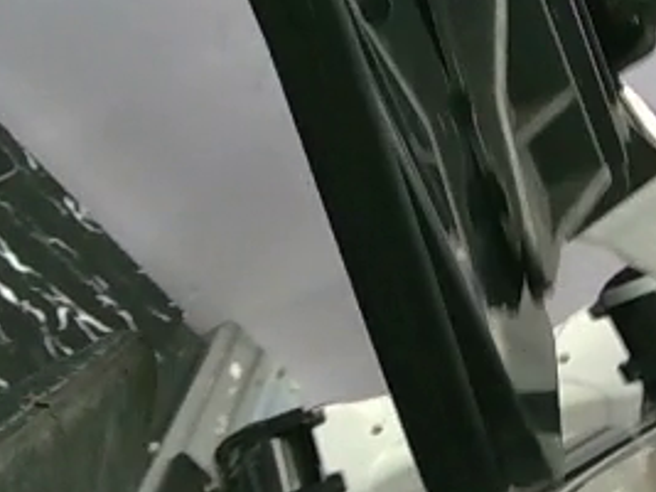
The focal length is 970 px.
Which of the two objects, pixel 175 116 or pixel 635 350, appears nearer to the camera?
pixel 635 350

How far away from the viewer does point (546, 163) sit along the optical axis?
0.786 ft

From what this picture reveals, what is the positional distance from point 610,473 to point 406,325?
2.468 feet

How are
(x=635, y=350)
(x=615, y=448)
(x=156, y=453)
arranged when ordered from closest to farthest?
(x=635, y=350)
(x=156, y=453)
(x=615, y=448)

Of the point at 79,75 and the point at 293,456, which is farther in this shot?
the point at 79,75

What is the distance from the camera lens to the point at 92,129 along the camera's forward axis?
81.9 centimetres

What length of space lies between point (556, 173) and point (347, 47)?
0.119 meters

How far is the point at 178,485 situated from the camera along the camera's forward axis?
2.278ft

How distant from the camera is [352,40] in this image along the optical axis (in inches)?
5.25

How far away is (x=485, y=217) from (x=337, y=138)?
2.30 inches

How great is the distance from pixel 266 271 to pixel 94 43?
0.782ft

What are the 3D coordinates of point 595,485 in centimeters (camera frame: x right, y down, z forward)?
(24.3, 21.7, 85.0)

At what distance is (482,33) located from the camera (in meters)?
0.207

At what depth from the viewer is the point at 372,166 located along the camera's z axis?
0.454ft

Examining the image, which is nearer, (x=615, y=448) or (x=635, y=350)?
(x=635, y=350)

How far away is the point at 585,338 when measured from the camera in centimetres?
57.1

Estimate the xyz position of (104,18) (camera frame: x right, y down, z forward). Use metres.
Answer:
(-0.174, -0.179, 0.778)

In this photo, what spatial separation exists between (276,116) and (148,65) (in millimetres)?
109

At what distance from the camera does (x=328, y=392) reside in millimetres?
916

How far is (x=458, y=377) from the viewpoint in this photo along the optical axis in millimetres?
146

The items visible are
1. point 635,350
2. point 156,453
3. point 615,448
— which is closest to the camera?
point 635,350

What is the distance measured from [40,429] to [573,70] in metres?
0.175

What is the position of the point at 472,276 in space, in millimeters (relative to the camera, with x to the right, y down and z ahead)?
(26, 5, 169)
